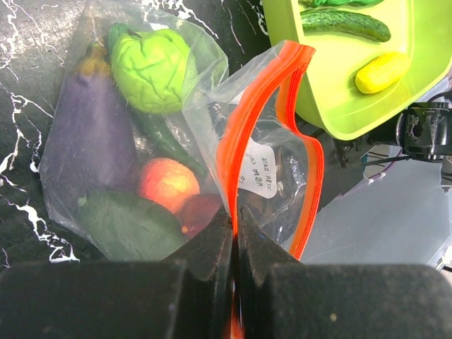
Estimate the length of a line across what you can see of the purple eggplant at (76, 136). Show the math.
Actual size ≈ 7.7 cm
Edges: (46, 142), (131, 127)
Apparent size = √((131 - 46)² + (142 - 127)²) = 86 px
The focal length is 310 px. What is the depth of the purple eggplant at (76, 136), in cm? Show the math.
Distance from the camera = focal length × actual size / apparent size = 310 × 7.7 / 86 = 27.8 cm
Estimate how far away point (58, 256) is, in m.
0.302
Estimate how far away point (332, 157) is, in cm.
50.5
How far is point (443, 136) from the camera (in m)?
0.420
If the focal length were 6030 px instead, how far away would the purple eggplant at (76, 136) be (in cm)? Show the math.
Distance from the camera = focal length × actual size / apparent size = 6030 × 7.7 / 86 = 539.9 cm
